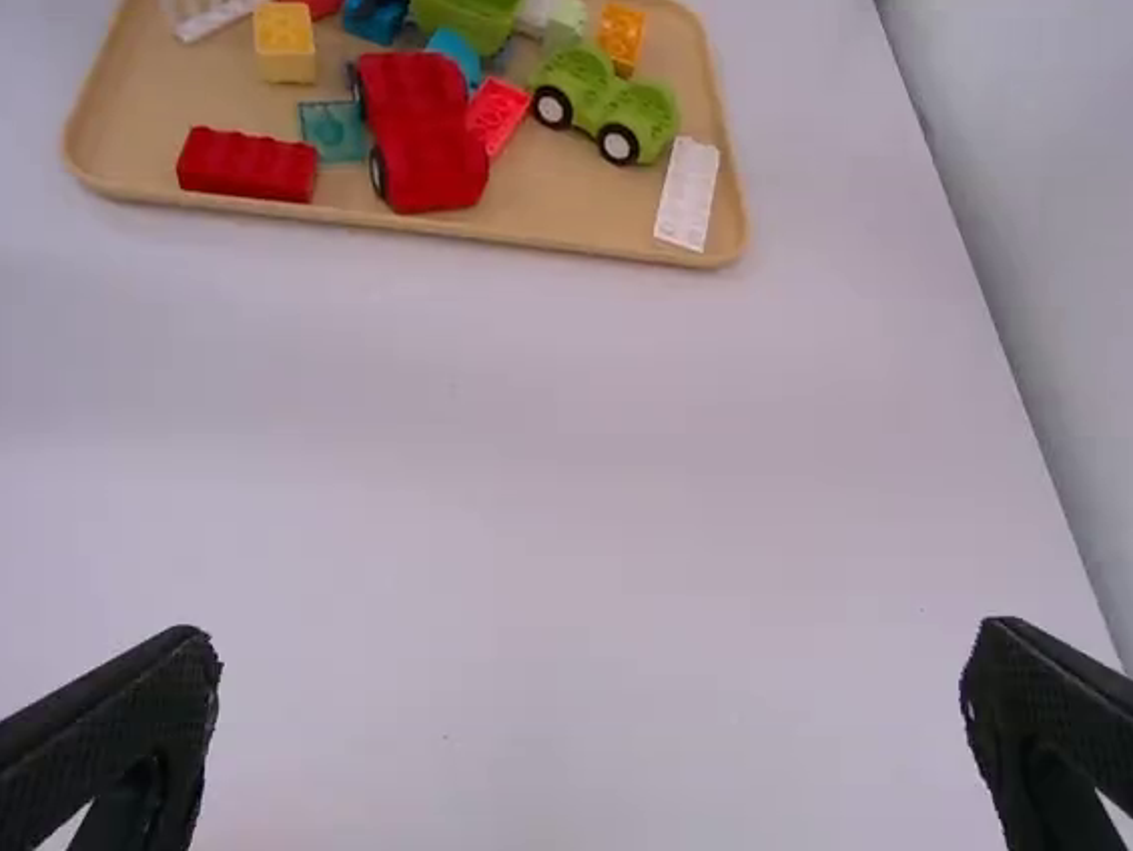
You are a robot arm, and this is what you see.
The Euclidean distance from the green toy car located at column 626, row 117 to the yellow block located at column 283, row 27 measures 210 millimetres.
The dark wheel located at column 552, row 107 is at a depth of 493 millimetres.
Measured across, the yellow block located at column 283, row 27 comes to 32 millimetres.
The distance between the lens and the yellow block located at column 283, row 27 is 461 millimetres.
